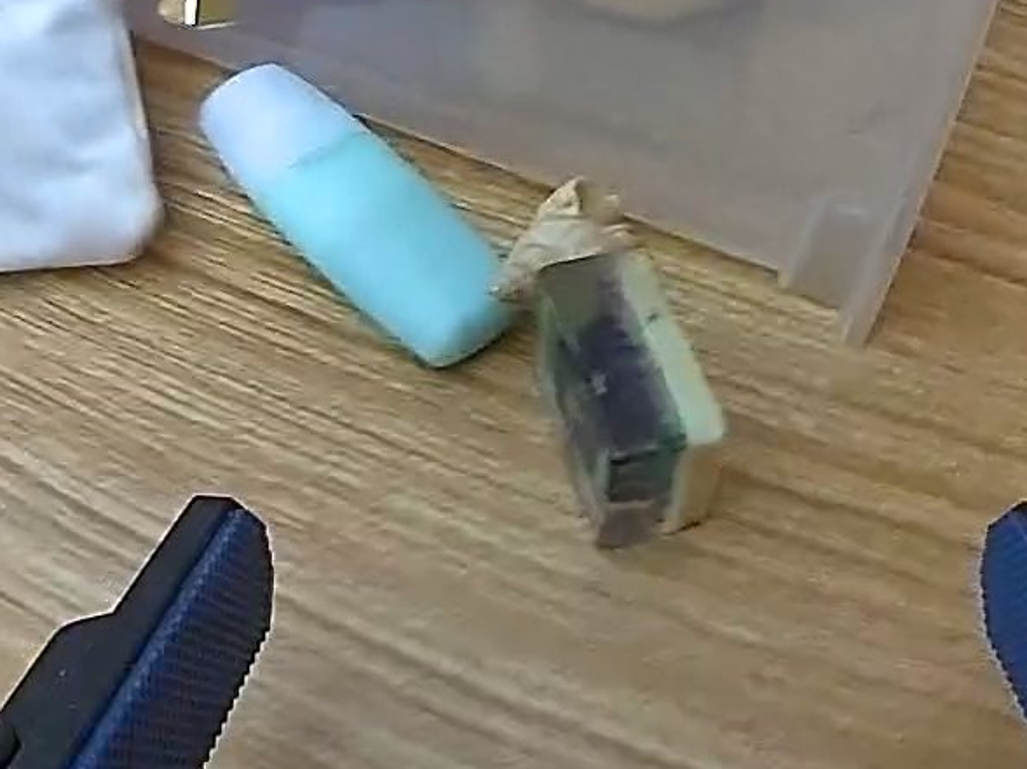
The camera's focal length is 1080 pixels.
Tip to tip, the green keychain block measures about 4.1 centimeters.
